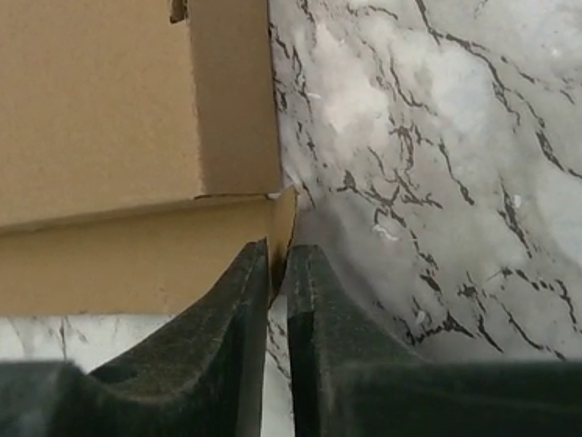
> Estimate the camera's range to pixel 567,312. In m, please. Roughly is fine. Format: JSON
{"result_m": 0.13}
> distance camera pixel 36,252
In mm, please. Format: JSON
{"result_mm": 205}
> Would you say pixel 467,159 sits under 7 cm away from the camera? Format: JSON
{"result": false}
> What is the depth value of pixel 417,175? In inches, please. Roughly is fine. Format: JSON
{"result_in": 6}
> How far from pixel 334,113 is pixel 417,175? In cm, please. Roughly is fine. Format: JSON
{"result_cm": 3}
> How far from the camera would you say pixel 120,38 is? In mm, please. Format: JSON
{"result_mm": 146}
